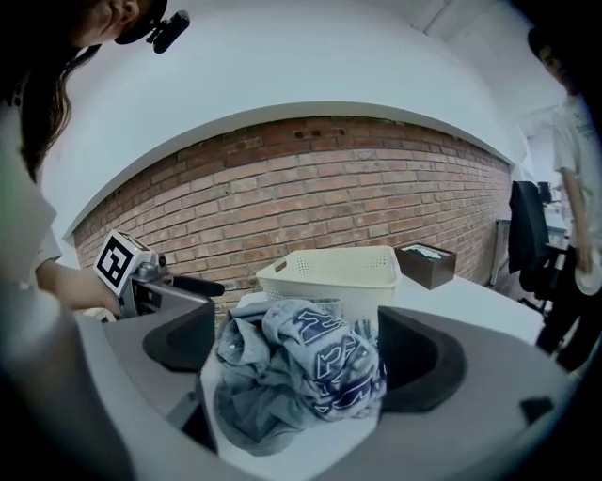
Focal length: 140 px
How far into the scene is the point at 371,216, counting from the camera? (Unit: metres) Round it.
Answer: 0.57m.
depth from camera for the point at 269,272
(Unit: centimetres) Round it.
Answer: 43cm.
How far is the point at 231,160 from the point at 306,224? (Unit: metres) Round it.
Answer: 0.41m.
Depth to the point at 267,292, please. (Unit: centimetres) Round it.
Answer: 38cm.
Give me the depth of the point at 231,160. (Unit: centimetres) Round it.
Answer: 51cm.
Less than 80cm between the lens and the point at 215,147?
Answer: Yep.
